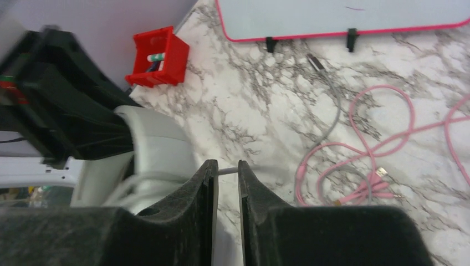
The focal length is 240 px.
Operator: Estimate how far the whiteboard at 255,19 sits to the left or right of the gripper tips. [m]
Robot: 0.044 m right.
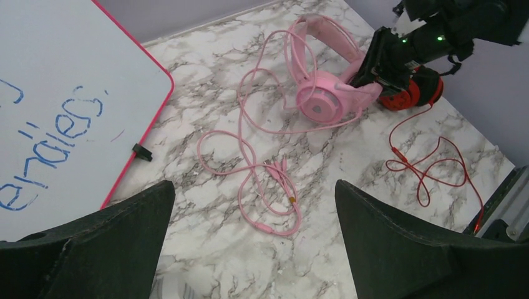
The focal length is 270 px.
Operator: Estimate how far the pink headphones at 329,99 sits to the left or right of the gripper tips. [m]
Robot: 0.120 m right.
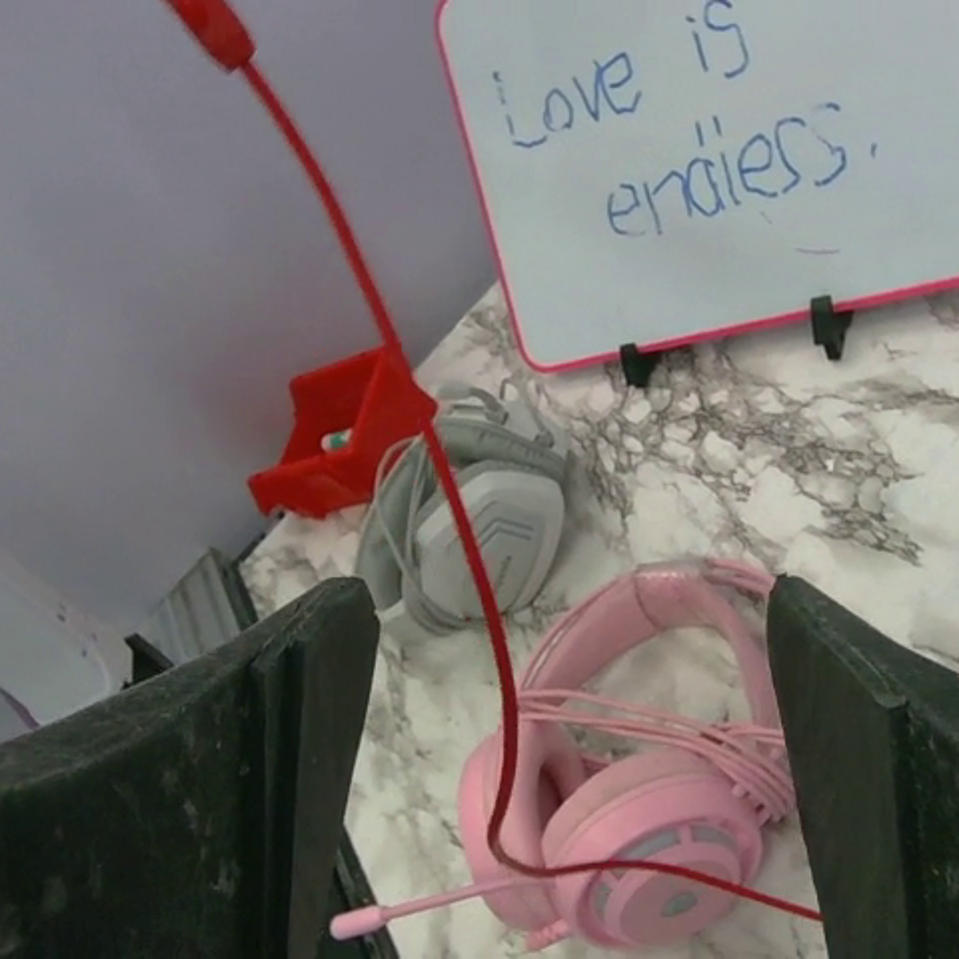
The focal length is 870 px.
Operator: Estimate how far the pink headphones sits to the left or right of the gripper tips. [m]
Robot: 0.040 m right.
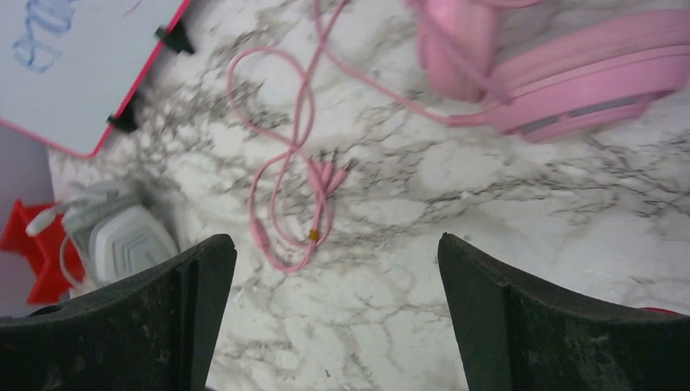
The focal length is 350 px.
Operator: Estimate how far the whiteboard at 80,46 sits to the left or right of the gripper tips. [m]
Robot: 0.304 m left.
